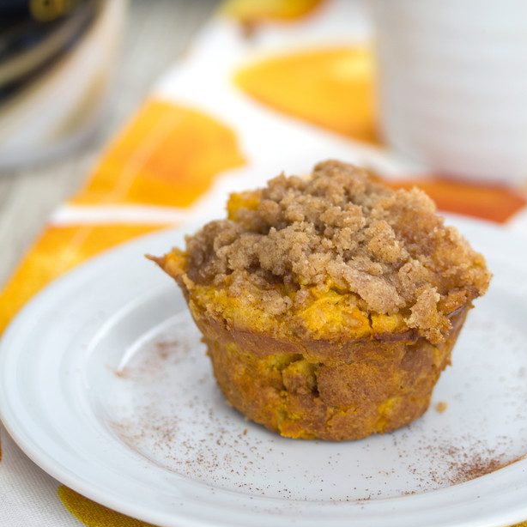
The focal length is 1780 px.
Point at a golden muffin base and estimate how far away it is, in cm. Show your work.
Pixel: (327, 378)
Edge pixels: (214, 372), (435, 384)
Span in the image = sqrt((435 - 214)**2 + (384 - 372)**2) = 221 px
Real span ~ 5.4 cm
Depth = focal length * real span / span in the image = 1780 * 5.4 / 221 = 43.5 cm
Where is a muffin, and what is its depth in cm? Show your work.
Pixel: (329, 300)
Edge pixels: (184, 293), (469, 305)
Span in the image = sqrt((469 - 184)**2 + (305 - 293)**2) = 285 px
Real span ~ 6.9 cm
Depth = focal length * real span / span in the image = 1780 * 6.9 / 285 = 43.1 cm
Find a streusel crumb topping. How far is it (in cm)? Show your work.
Pixel: (339, 247)
Edge pixels: (189, 237), (487, 270)
Span in the image = sqrt((487 - 189)**2 + (270 - 237)**2) = 300 px
Real span ~ 7.3 cm
Depth = focal length * real span / span in the image = 1780 * 7.3 / 300 = 43.3 cm
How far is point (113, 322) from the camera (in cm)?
47.1
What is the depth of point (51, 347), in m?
0.451
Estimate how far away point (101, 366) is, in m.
0.459
